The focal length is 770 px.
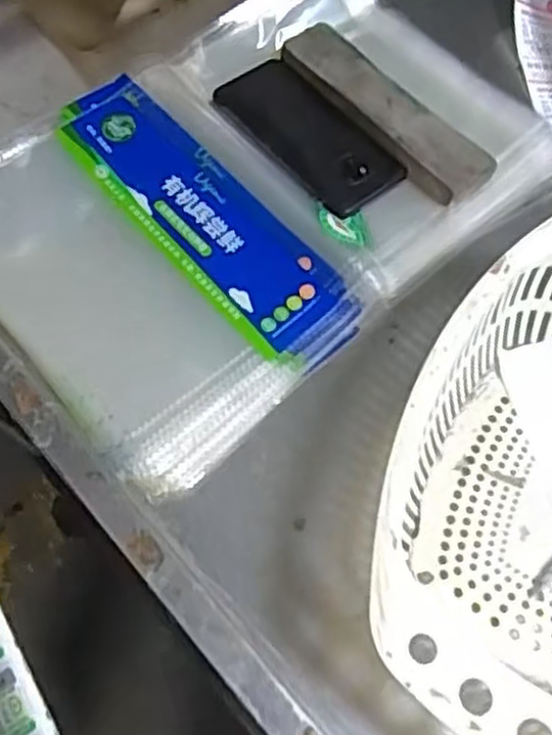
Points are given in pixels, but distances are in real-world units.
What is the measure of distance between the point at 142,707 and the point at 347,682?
30.61 inches

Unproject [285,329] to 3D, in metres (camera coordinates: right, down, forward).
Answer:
(0.006, -0.028, 0.526)

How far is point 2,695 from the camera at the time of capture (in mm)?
217

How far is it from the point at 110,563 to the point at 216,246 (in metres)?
0.744

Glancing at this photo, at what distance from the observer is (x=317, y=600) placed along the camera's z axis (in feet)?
1.526

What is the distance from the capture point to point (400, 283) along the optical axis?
56.2cm

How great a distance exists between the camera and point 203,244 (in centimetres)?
54.8

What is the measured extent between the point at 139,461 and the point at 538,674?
0.253 m

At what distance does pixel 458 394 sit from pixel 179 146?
0.273 meters

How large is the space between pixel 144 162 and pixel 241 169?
2.88 inches

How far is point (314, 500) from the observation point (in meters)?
0.492

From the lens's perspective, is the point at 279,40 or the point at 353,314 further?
the point at 279,40

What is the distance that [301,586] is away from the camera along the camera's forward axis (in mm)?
469

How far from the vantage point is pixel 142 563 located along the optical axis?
435mm

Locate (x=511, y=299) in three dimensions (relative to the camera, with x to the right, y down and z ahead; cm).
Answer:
(14.9, -4.6, 50.2)

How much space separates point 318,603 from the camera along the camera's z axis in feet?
1.525

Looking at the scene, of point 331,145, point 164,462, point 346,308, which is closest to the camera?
point 164,462

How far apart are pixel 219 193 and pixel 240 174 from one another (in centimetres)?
2.6

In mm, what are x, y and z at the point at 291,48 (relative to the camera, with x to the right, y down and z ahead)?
(13, -268, 626)

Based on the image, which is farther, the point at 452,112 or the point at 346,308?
the point at 452,112

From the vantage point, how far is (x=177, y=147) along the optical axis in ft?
1.874

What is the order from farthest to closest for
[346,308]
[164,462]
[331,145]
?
1. [331,145]
2. [346,308]
3. [164,462]

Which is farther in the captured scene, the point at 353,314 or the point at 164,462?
the point at 353,314
